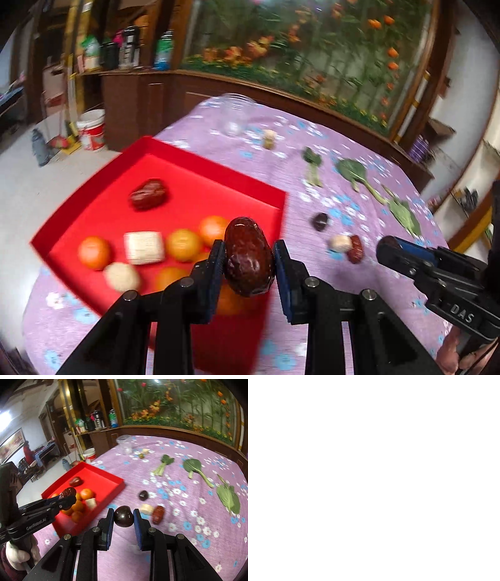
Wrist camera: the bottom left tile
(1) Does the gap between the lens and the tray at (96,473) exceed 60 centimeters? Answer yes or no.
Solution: No.
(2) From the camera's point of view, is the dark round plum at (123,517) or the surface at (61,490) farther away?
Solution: The surface at (61,490).
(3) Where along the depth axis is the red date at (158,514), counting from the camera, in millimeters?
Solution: Around 187 millimeters.
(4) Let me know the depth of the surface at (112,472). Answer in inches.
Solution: Around 14.4 inches.
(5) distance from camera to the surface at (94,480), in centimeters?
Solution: Around 33.6 centimeters.
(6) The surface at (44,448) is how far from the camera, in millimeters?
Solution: Around 2516 millimeters.
